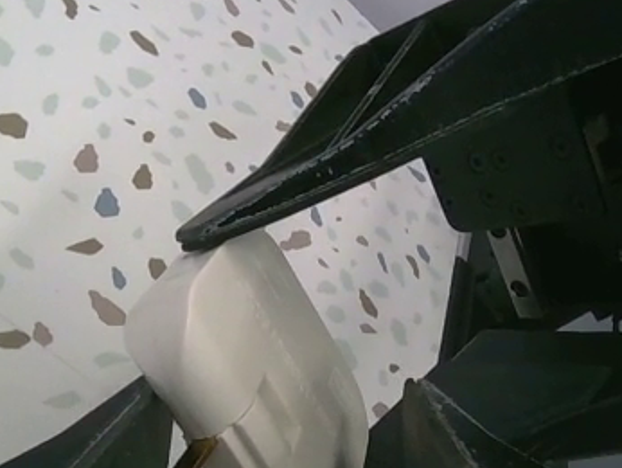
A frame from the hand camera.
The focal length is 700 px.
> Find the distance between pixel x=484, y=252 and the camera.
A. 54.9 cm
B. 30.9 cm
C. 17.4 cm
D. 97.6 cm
A. 54.9 cm
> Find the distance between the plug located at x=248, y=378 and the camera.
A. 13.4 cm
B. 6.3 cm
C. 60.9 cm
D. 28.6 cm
A. 13.4 cm
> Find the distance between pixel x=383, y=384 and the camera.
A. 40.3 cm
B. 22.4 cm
A. 40.3 cm
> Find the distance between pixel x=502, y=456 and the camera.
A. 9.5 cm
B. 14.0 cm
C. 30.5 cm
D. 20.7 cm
A. 9.5 cm
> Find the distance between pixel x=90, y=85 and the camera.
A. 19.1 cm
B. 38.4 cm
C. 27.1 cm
B. 38.4 cm
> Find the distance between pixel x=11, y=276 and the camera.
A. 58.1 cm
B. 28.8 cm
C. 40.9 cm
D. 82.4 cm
B. 28.8 cm
